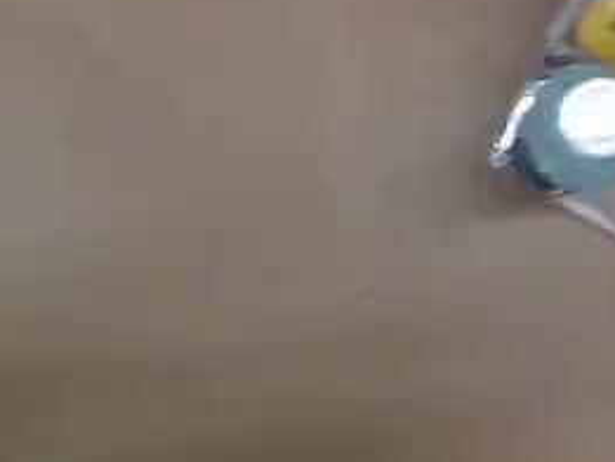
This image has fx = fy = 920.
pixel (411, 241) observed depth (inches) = 27
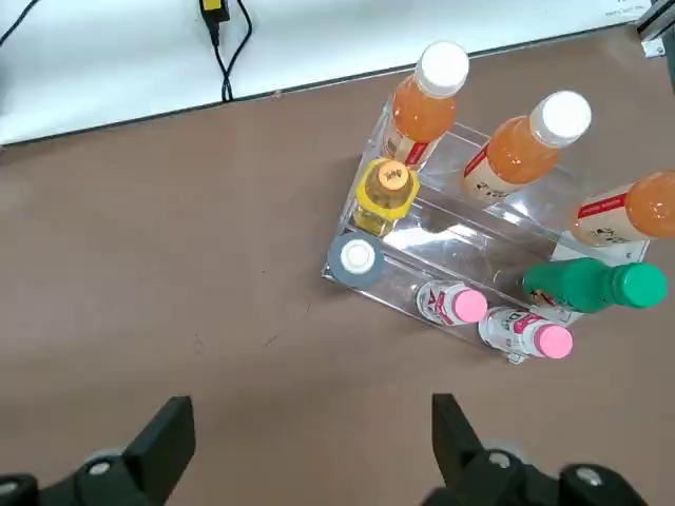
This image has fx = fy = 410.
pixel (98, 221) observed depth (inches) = 28
